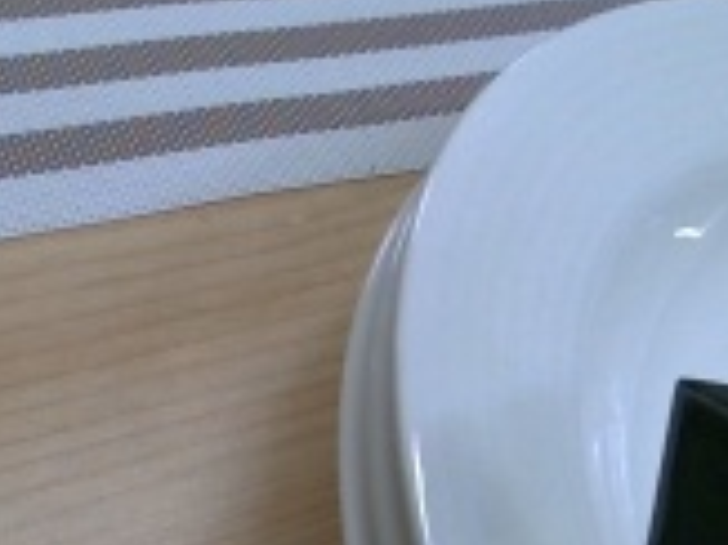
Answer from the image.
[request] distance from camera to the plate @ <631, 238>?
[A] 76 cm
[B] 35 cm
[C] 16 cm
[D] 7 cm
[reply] C
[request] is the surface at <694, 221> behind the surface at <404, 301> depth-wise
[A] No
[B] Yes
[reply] B
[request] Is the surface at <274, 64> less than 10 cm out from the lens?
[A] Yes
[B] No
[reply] B
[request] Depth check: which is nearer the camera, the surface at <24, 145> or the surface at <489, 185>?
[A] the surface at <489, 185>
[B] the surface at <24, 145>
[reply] A
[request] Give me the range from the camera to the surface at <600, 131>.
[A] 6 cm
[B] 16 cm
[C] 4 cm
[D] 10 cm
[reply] B
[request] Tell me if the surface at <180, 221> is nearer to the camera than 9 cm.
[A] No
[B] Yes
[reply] A
